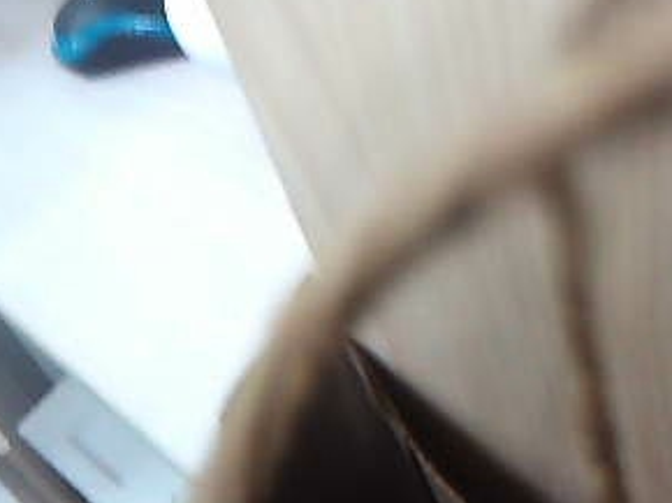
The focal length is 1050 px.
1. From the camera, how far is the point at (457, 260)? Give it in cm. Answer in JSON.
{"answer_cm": 12.4}
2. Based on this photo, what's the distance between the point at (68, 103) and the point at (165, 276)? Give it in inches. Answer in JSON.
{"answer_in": 5.8}
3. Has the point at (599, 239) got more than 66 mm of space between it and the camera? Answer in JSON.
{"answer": true}
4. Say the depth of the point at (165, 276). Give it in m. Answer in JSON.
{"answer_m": 0.436}
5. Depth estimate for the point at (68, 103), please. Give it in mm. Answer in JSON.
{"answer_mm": 535}
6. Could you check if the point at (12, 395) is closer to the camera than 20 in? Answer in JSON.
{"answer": false}
